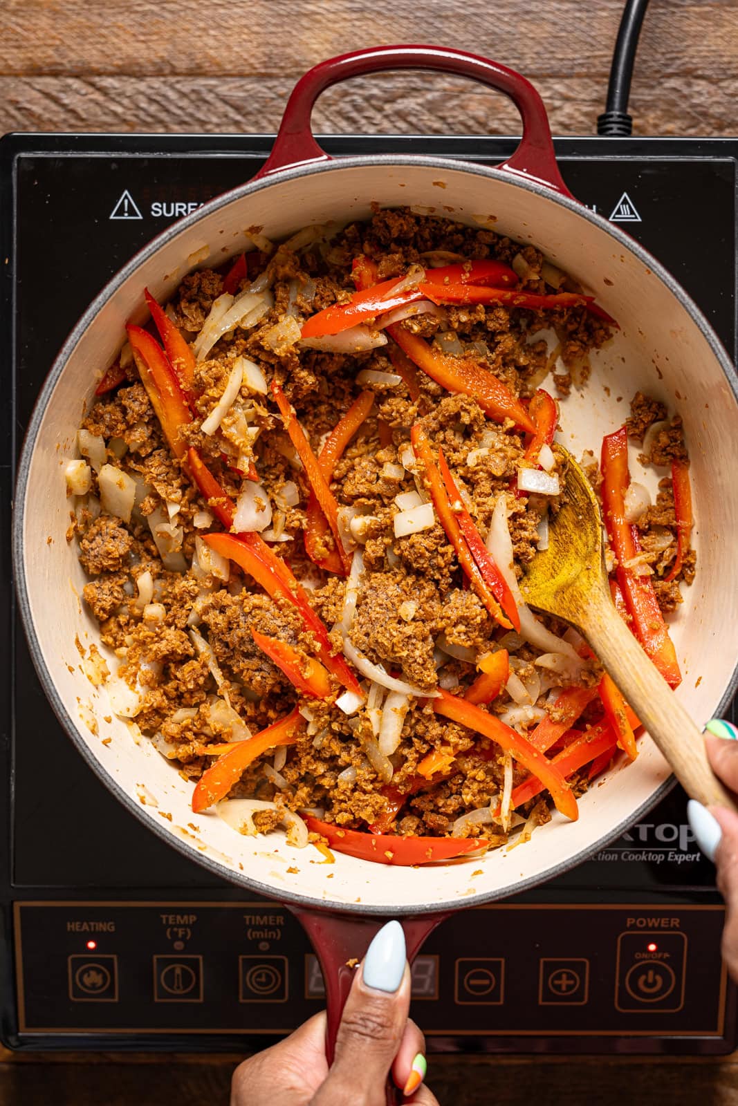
Input: Is the sliced onion near x=381, y=672 less than 100 centimeters from the camera?
A) Yes
B) No
Output: A
Input: Estimate the distance that separates the cooktop control panel near x=447, y=973 and the pot handle near x=418, y=58.
A) 15.7 centimeters
B) 34.4 centimeters
Output: B
Input: Estimate depth: the cooktop control panel near x=447, y=973.
A) 49.5 centimeters
B) 16.0 centimeters
C) 28.1 centimeters
D) 86.9 centimeters
Output: A
Input: Assess if the pot handle near x=418, y=58 is at a larger distance from the camera than the digital display near x=417, y=973.
A) Yes
B) No
Output: B
Input: Compute the depth of the surface at x=95, y=396 in camera coordinates.
A) 45.6 centimeters
B) 96.8 centimeters
Output: A
Input: Give me the depth of the red bell pepper strip near x=629, y=551.
A) 18.7 centimeters
B) 11.9 centimeters
C) 29.5 centimeters
D) 46.6 centimeters
Output: D
Input: Estimate the camera's range to the surface at x=737, y=43.
A) 241.5 centimeters
B) 111.5 centimeters
C) 51.5 centimeters
D) 23.8 centimeters
Output: C
